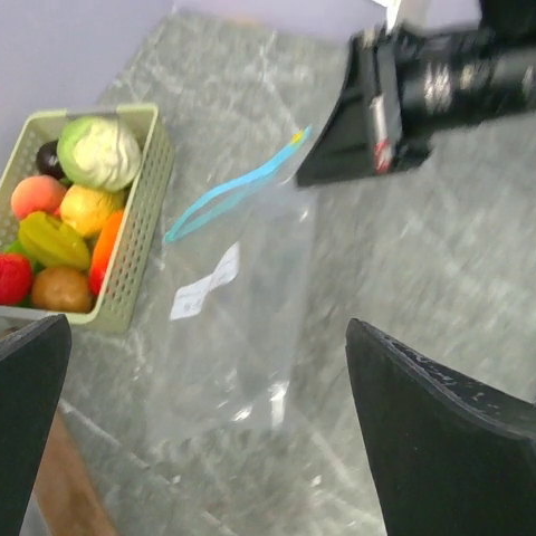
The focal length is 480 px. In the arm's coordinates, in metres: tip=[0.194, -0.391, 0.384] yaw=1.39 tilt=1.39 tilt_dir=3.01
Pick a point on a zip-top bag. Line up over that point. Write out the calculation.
Zip-top bag: pixel (235, 312)
Where the gripper would land: (317, 464)
Offset right in the image: about -0.080 m
Offset up in the image: about 0.165 m
Image right, in the arm's axes = (cos(yaw), sin(yaw)) = (cos(1.39), sin(1.39)) = (0.180, 0.984)
Image up, in the arm's axes = (-sin(yaw), cos(yaw)) = (-0.984, 0.180)
Move = offset right * image right + offset up * image up = -0.080 * (0.180, 0.984) + 0.165 * (-0.984, 0.180) = (-0.177, -0.049) m
Target = tip + move = (0.194, -0.391) + (-0.177, -0.049) = (0.017, -0.440) m
Length of the move = sqrt((-0.177)^2 + (-0.049)^2) = 0.184 m
Lined up before the move (within 0.02 m)? 0.184 >= 0.02, so no
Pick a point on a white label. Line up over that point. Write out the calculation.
White label: pixel (207, 284)
Where the gripper would land: (317, 464)
Offset right in the image: about -0.114 m
Offset up in the image: about 0.204 m
Image right, in the arm's axes = (cos(yaw), sin(yaw)) = (cos(1.39), sin(1.39)) = (0.180, 0.984)
Image up, in the arm's axes = (-sin(yaw), cos(yaw)) = (-0.984, 0.180)
Move = offset right * image right + offset up * image up = -0.114 * (0.180, 0.984) + 0.204 * (-0.984, 0.180) = (-0.221, -0.075) m
Target = tip + move = (0.194, -0.391) + (-0.221, -0.075) = (-0.027, -0.466) m
Length of the move = sqrt((-0.221)^2 + (-0.075)^2) = 0.233 m
Lined up before the move (within 0.02 m)? 0.233 >= 0.02, so no
